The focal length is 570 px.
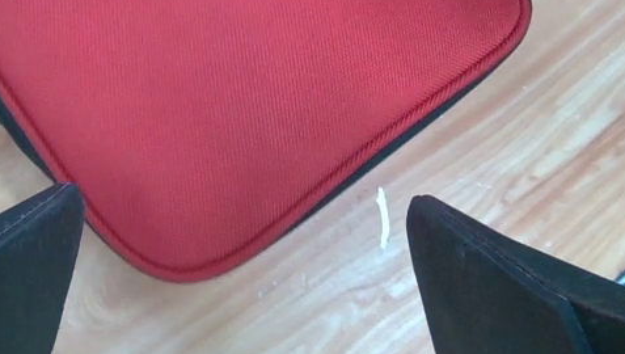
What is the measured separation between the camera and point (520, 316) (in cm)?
9.5

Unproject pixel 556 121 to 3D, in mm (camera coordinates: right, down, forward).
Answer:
(150, -35, 369)

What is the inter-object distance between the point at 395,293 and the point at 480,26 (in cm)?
15.4

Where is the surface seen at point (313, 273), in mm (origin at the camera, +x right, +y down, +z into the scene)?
(0, 53, 321)

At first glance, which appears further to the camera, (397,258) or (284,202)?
(397,258)

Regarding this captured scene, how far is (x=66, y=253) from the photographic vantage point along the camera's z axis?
0.13 m

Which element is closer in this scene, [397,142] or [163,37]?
[163,37]

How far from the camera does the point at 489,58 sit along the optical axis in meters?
0.25

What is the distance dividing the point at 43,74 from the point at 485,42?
185 mm

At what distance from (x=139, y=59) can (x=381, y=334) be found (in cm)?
20.0

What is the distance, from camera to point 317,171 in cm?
22.7

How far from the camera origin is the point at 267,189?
0.730ft

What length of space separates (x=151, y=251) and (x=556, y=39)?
0.30 metres

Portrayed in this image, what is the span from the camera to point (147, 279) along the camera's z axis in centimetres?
30.1

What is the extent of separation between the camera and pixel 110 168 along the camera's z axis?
21.3 cm

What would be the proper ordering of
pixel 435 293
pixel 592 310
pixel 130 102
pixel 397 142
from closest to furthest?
pixel 592 310, pixel 435 293, pixel 130 102, pixel 397 142

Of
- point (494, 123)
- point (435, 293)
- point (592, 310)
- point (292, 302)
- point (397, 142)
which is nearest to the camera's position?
point (592, 310)

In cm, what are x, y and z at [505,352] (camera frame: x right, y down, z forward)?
(3.1, 2.9, 10.0)

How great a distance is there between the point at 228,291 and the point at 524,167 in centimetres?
19.3

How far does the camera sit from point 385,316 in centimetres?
32.6

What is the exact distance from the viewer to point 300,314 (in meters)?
0.32

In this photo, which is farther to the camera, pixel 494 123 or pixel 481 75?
pixel 494 123

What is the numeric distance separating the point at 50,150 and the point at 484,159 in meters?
0.25
